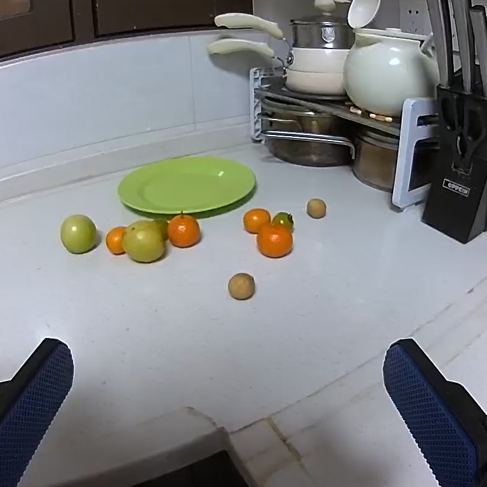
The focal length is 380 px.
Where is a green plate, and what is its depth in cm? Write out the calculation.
Pixel: (173, 186)
Edges: (118, 187), (255, 183)
Span in pixels = sqrt((255 - 118)**2 + (187 - 183)**2) = 137 px
Physical span ~ 22.4 cm
Depth = focal length * physical span / span in pixels = 380 * 22.4 / 137 = 62.1 cm
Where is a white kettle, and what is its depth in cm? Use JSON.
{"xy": [392, 65], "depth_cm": 46.1}
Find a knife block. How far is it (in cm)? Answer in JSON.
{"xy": [470, 195], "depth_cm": 42.3}
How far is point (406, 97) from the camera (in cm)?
47.2
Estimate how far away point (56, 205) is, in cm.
60.0
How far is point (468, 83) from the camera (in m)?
0.359
